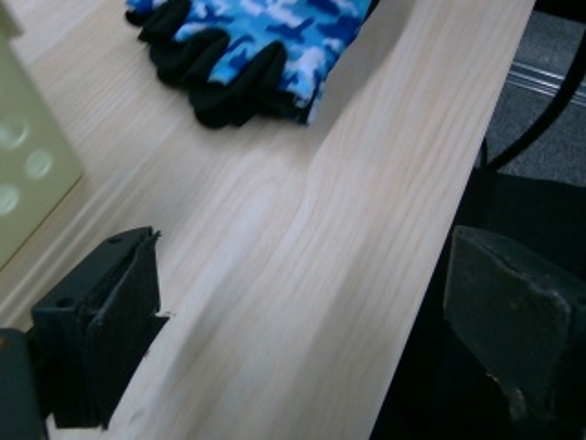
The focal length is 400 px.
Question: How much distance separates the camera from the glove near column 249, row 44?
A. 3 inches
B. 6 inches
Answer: B

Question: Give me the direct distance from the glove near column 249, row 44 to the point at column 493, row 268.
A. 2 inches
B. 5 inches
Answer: B

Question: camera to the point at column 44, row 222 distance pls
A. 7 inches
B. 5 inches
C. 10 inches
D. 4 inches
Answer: B

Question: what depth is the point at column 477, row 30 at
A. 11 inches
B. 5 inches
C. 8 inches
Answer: C

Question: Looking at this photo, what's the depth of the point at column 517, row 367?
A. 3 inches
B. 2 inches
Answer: A

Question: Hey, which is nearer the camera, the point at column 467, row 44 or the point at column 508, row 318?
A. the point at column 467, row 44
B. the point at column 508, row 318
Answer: B

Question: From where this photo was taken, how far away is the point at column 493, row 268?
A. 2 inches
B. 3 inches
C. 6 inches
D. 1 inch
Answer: B

